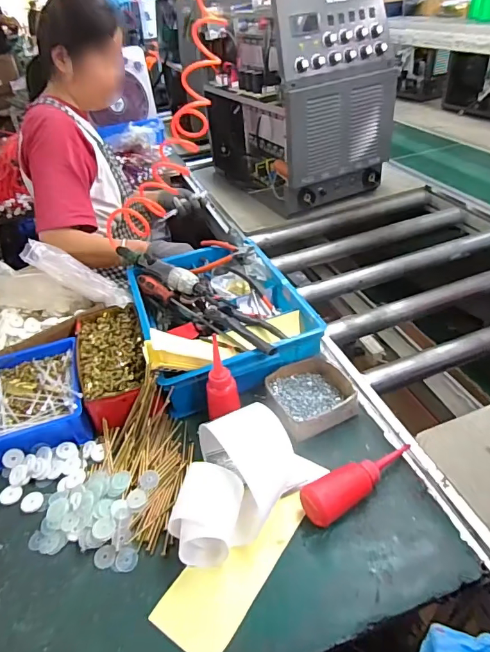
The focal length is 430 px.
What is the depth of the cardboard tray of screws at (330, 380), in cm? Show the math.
Endpoints: (277, 416), (350, 381)
Real size ≈ 12.5 cm
Size in pixels = √((350 - 277)² + (416 - 381)²) = 81 px
Distance from the camera = focal length · real size / size in pixels = 430 · 12.5 / 81 = 66.4 cm
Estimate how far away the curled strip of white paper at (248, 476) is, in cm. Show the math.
Endpoints: (169, 534), (285, 428)
Real size ≈ 19.7 cm
Size in pixels = √((285 - 169)² + (534 - 428)²) = 157 px
Distance from the camera = focal length · real size / size in pixels = 430 · 19.7 / 157 = 54.0 cm
